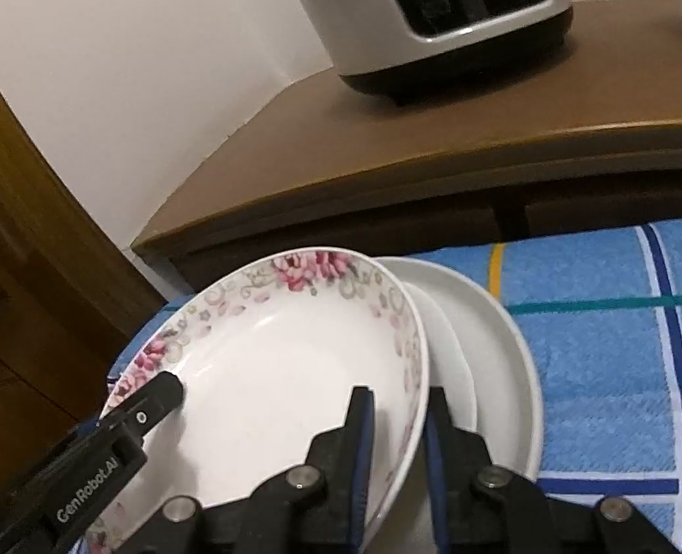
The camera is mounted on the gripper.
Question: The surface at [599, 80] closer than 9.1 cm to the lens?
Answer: no

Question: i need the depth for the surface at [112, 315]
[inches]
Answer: Looks like 14.7 in.

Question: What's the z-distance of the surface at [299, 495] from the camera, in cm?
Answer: The camera is 7.0 cm from the surface at [299, 495].

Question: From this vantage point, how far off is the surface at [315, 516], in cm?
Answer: It's about 6.7 cm away.

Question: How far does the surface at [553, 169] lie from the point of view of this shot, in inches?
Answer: Depth: 7.3 in.

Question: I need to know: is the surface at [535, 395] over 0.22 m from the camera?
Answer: no

